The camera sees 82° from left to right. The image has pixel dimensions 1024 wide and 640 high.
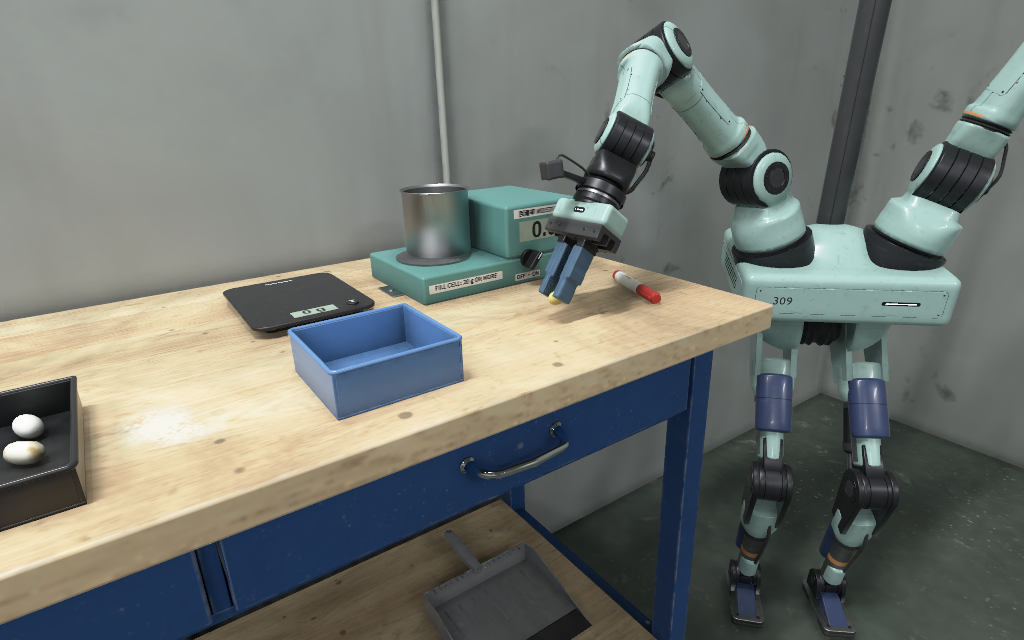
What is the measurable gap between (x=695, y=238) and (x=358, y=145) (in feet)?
3.424

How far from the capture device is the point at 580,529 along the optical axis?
1738 mm

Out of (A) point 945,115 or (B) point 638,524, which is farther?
(A) point 945,115

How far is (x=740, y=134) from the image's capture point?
1080 mm

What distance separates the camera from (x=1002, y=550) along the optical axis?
1.616 metres

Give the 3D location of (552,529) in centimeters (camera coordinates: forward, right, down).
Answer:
(172.2, 11.7, 60.8)

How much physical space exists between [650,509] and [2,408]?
5.322ft

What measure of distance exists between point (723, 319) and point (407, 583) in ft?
2.832

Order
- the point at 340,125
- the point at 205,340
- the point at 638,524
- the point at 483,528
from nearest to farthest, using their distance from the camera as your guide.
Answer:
the point at 205,340 → the point at 340,125 → the point at 483,528 → the point at 638,524

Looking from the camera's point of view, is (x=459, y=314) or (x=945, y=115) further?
(x=945, y=115)

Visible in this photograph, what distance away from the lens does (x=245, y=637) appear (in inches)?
44.11

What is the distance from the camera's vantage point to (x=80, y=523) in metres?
0.437

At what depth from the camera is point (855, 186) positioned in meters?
2.191

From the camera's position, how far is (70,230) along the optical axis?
2.908 ft

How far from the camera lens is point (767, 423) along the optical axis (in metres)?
1.248

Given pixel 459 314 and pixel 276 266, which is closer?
pixel 459 314

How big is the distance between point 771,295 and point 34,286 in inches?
48.75

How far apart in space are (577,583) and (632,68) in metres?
0.979

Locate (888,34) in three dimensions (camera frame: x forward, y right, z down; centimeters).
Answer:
(200.3, 127.0, -96.3)

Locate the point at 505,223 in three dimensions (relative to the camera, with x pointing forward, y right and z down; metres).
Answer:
(0.924, -0.010, -0.150)

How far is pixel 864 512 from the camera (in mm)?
1276

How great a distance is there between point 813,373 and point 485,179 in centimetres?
178.3

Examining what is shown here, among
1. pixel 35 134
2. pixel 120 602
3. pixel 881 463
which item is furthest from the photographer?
pixel 881 463
